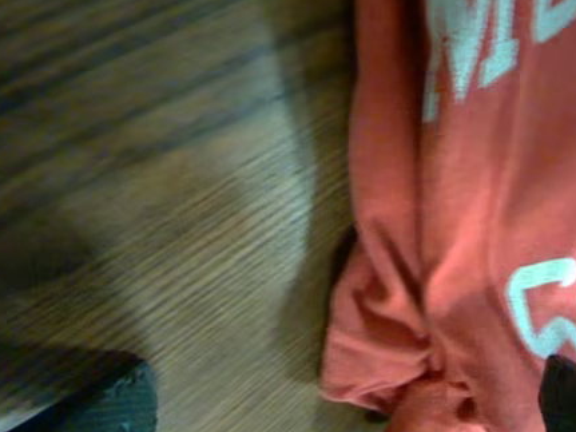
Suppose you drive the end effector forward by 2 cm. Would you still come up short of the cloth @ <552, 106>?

yes

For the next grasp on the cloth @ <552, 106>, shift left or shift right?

right

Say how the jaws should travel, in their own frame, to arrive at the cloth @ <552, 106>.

right by 5.0 cm / up by 5.2 cm / forward by 3.7 cm

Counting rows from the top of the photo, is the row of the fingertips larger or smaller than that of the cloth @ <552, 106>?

larger

